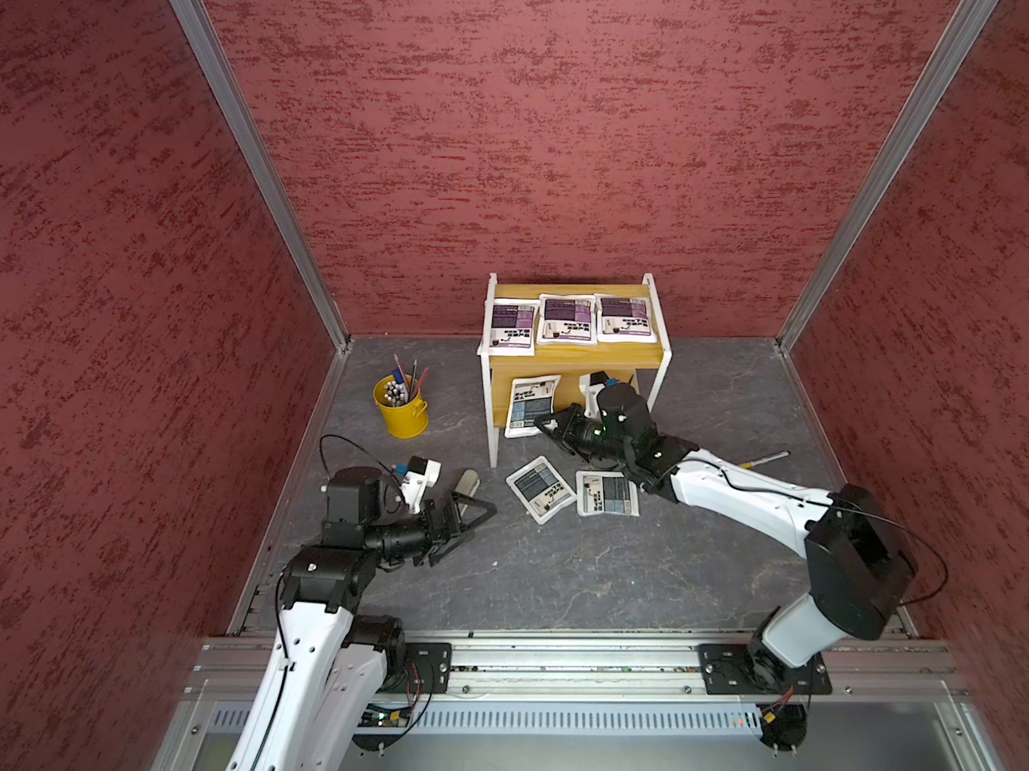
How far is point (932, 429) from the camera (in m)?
0.81
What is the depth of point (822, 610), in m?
0.49
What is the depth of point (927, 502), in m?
0.82
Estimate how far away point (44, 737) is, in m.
0.53
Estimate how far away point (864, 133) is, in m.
0.87
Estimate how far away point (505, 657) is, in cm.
77.1
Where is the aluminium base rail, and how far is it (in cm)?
(485, 670), 76.6 cm
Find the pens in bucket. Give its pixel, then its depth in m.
(396, 391), 0.903 m
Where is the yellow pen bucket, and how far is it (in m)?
(410, 419), 0.997 m
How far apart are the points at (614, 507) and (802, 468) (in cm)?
43.0
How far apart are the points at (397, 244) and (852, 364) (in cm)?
104.2
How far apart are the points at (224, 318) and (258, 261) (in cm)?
15.3
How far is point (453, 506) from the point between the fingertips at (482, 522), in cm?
9.4
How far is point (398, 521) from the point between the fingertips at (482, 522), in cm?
13.0
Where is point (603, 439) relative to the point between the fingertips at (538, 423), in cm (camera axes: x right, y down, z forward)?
10.1, 1.4, -10.8
